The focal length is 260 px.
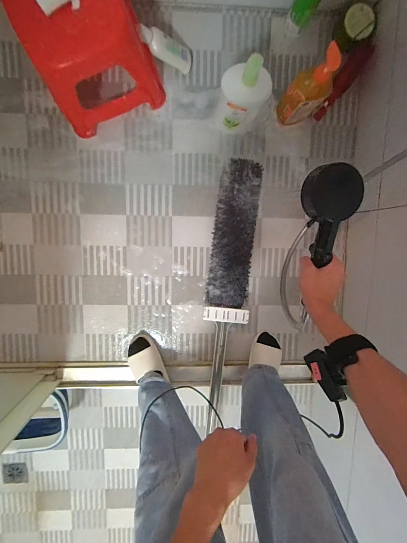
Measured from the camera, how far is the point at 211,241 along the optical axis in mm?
867

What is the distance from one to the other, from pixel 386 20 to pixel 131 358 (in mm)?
1246

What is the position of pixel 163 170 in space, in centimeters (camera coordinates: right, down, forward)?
(-13.1, -32.8, 85.5)

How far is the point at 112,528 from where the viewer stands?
1.17 metres

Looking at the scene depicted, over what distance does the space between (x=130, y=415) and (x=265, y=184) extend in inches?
41.84

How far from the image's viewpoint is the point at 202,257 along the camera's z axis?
89.6 centimetres

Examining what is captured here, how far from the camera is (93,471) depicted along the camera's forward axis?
1.15m

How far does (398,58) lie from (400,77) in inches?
2.12

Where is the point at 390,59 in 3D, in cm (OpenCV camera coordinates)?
(51.5, -58.4, 72.8)

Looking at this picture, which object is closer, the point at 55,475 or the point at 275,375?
the point at 275,375

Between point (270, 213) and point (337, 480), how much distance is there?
35.19 inches

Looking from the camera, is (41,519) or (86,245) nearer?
(86,245)

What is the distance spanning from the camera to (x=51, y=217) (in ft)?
2.82

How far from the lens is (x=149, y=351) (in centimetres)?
88.4

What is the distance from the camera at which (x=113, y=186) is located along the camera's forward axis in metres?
0.85

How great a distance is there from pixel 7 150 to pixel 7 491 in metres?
1.40

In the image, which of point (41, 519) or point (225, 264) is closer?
point (225, 264)

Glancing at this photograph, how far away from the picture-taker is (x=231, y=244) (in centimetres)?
84.2

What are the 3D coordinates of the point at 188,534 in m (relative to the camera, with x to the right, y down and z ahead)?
(-0.017, 0.300, 0.302)

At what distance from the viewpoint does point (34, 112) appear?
2.671ft

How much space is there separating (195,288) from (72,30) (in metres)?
0.71
